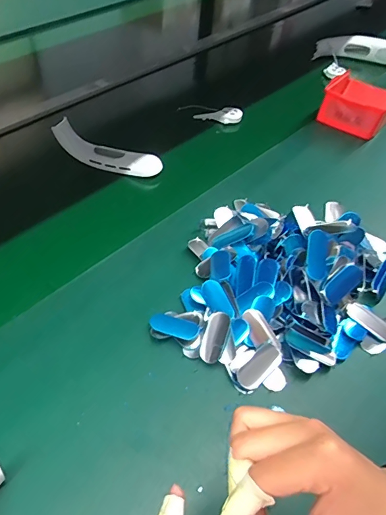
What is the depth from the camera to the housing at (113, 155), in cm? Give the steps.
Opposite edges: (51, 127), (158, 174)
Actual span across the view ≈ 20.9 cm
Span in pixels = √((158 − 51)² + (174 − 127)²) = 117 px
Focal length ≈ 390 px
Depth = focal length × actual span / span in pixels = 390 × 20.9 / 117 = 69.7 cm
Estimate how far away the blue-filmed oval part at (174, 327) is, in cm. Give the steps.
Opposite edges: (149, 320), (199, 333)
Actual span across the view ≈ 6.1 cm
Span in pixels = √((199 − 149)² + (333 − 320)²) = 52 px
Depth = focal length × actual span / span in pixels = 390 × 6.1 / 52 = 45.8 cm
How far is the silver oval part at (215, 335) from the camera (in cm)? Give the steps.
Opposite edges: (221, 312), (208, 364)
Actual span across the view ≈ 6.1 cm
Span in pixels = √((221 − 208)² + (364 − 312)²) = 54 px
Depth = focal length × actual span / span in pixels = 390 × 6.1 / 54 = 44.1 cm
